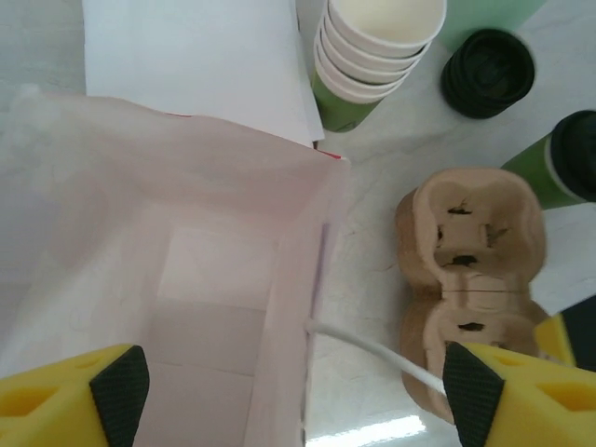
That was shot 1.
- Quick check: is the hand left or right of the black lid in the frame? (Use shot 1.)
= left
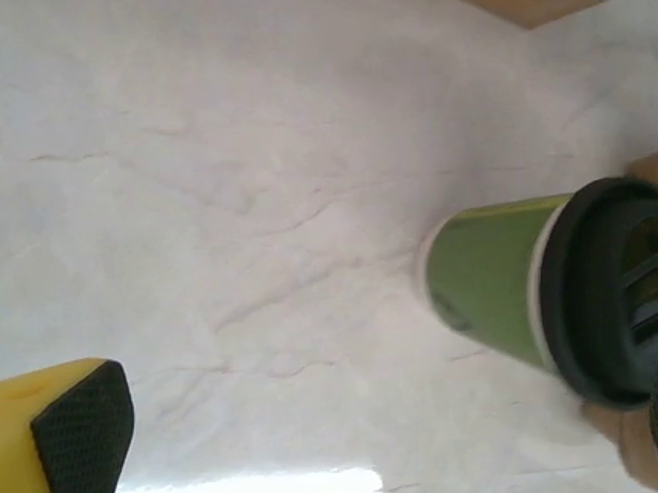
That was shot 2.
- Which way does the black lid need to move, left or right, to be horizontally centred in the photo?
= left
